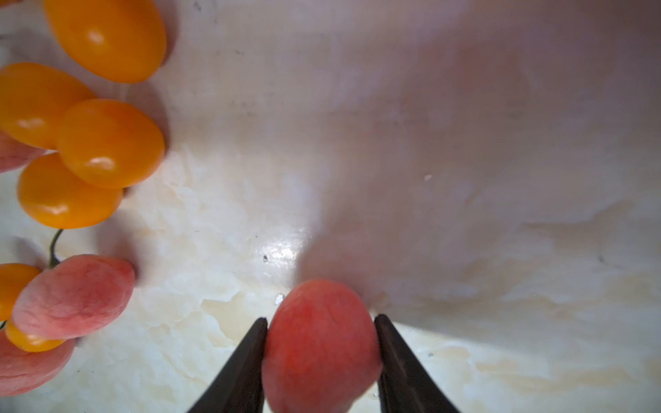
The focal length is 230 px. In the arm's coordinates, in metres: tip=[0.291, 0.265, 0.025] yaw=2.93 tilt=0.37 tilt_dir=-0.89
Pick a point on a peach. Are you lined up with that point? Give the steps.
Peach: at (322, 357)
Spot straight below the gripper: (319, 328)
Error right in the picture ≈ 0.006 m
Error up in the picture ≈ 0.009 m (as if seen from straight overhead; perspective puts the point's pixel below the landing spot)
Picture right, in the arm's axes = (cos(yaw), sin(yaw)) = (cos(2.93), sin(2.93)) = (-0.978, 0.210)
Picture up, in the arm's axes = (-sin(yaw), cos(yaw)) = (-0.210, -0.978)
Move = error right × picture right + error up × picture up = 0.006 × (-0.978, 0.210) + 0.009 × (-0.210, -0.978) = (-0.008, -0.008) m
Target = tip + move = (0.291, 0.265) + (-0.008, -0.008) = (0.283, 0.257) m
Length of the move = √((-0.008)² + (-0.008)²) = 0.011 m
Lined up (within 0.02 m)? 0.011 < 0.02, so yes
